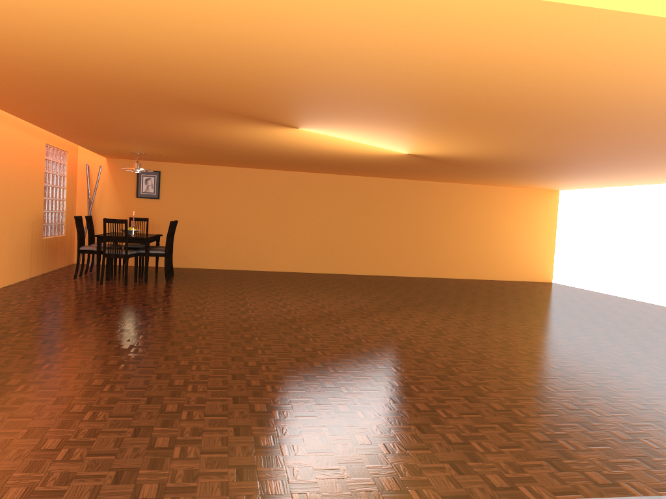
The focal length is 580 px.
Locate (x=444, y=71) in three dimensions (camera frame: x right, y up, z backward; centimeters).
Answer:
(55, 89, -287)

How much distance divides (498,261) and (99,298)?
716cm

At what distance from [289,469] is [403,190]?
27.3ft

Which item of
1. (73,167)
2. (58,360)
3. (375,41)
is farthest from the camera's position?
(73,167)

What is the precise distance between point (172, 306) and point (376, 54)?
12.5ft

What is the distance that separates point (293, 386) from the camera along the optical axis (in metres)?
3.22

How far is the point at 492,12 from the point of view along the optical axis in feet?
6.72

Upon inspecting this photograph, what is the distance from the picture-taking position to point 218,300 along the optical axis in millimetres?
6222

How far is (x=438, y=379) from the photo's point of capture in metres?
3.54

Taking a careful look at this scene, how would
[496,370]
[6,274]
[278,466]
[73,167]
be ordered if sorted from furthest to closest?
[73,167] > [6,274] > [496,370] > [278,466]

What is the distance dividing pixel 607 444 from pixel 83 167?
8652 millimetres

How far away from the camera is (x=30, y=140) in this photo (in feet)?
22.8

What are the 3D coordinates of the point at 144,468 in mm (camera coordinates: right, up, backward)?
(-690, -799, -2105)

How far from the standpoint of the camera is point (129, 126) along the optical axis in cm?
547

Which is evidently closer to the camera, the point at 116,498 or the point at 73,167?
the point at 116,498

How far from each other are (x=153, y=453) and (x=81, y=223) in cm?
601

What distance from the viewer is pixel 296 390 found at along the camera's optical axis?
3161mm

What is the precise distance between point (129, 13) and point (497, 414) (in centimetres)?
251

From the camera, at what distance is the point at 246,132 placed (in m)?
5.41

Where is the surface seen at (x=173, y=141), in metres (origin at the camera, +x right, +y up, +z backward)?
(-1.78, 1.21, -6.46)

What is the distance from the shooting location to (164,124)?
17.1ft

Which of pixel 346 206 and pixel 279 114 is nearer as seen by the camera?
pixel 279 114

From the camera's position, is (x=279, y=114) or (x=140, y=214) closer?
(x=279, y=114)
